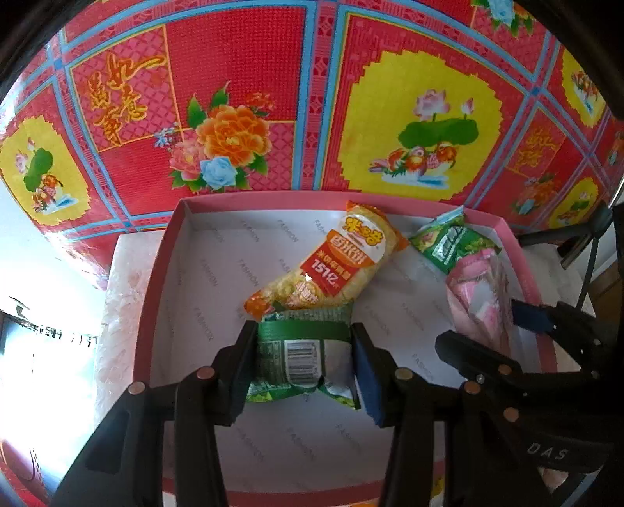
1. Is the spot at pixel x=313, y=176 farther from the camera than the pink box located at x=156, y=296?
Yes
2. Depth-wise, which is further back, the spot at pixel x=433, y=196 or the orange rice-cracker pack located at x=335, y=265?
The spot at pixel x=433, y=196
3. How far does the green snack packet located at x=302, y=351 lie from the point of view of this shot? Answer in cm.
9.5 cm
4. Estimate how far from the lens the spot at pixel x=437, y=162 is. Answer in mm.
132 mm
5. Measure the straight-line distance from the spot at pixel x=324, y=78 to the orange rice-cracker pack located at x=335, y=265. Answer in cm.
10.0 cm
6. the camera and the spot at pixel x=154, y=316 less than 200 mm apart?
Yes
